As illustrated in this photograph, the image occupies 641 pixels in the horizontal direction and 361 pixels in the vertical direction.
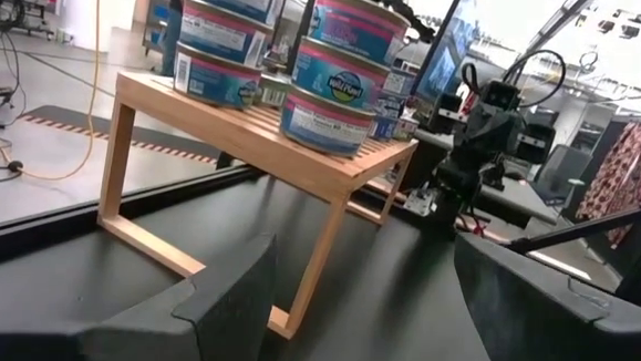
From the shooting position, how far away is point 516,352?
7.4 centimetres

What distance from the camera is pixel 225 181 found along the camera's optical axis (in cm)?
61.7

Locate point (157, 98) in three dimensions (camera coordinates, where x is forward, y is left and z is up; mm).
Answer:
(335, 149, 76)

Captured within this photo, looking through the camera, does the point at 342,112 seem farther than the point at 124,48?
No

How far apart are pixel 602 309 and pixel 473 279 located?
35 mm

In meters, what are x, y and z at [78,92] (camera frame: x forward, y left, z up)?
(3.646, 2.409, 0.874)

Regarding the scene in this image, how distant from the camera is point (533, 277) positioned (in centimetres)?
7.2

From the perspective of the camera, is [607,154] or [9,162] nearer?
[9,162]

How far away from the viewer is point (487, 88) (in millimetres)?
557

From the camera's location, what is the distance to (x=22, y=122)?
2.727 meters

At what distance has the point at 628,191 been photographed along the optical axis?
154.53 inches

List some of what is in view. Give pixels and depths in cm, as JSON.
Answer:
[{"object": "shelf", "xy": [254, 126], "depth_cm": 32.0}]

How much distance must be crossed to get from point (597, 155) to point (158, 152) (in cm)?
522.1

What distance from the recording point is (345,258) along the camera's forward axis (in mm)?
509

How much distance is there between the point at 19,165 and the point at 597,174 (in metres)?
5.900

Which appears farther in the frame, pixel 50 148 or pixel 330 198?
pixel 50 148

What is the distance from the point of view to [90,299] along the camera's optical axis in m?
0.305

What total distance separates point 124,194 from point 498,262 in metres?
0.457
